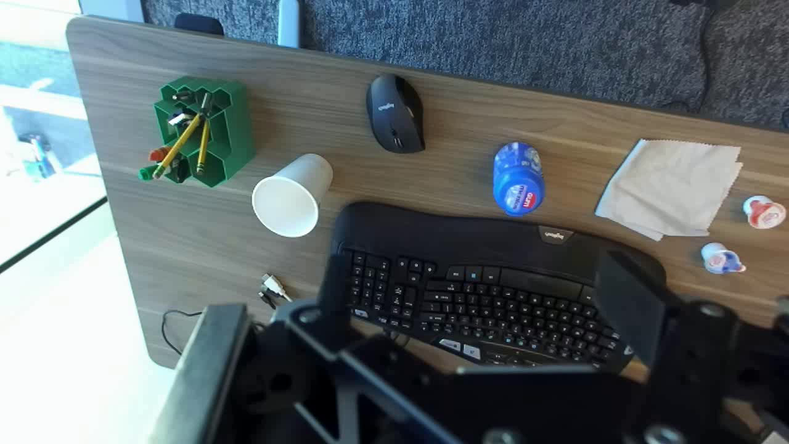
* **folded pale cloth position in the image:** column 672, row 187
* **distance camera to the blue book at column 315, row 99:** Can't see any blue book
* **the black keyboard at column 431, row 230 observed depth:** 641mm
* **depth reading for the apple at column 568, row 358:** Apple not found
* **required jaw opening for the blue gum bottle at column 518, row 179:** 55mm
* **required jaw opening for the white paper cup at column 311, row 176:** 112mm
